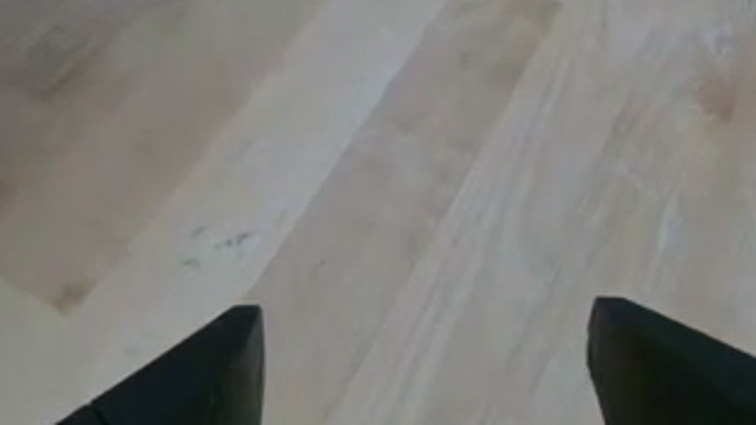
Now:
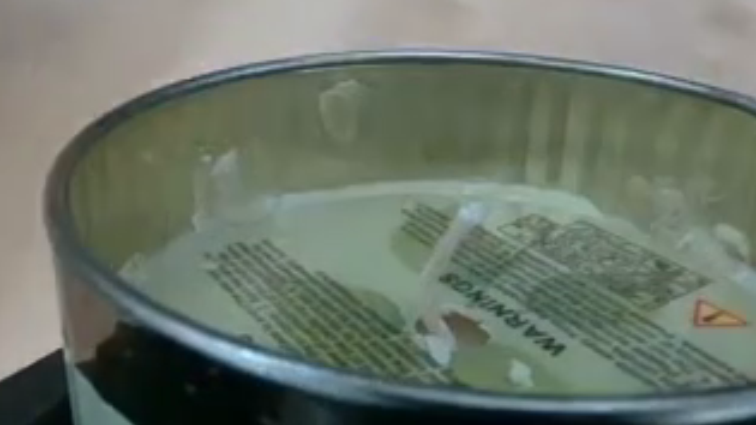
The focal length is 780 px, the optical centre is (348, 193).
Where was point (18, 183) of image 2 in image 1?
[133, 148]
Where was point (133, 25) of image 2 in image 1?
[241, 12]
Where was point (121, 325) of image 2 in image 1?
on the gripper
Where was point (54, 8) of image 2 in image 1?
out of view
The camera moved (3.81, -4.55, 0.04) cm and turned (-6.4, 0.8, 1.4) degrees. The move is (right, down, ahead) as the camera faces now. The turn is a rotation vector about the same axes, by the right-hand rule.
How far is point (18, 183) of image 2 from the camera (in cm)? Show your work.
Match in image 1: (133, 148)
Lens distortion: small
With the camera's turn undone = (133, 148) rotated by (6.4, -0.8, -1.4) degrees = (116, 65)
Parallax in y = 65 - 183 = -118 px
Pixels from centre = 65 - 193 = -128 px
Depth = (focal length * move down - pixels from centre * move ahead) / parallax = (780 * (-4.55) - (-128) * 0.04) / (-118) = (-3549 - (-5.12)) / (-118) = -3543.88 / (-118) = 30.0 cm
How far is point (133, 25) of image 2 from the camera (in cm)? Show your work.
Match in image 1: (241, 12)
Lens distortion: small
With the camera's turn undone = (241, 12) rotated by (6.4, -0.8, -1.4) degrees = (221, -80)
Parallax in y = -80 - 25 = -105 px
Pixels from centre = -80 - 193 = -273 px
Depth = (focal length * move down - pixels from centre * move ahead) / parallax = (780 * (-4.55) - (-273) * 0.04) / (-105) = (-3549 - (-10.92)) / (-105) = -3538.08 / (-105) = 33.7 cm
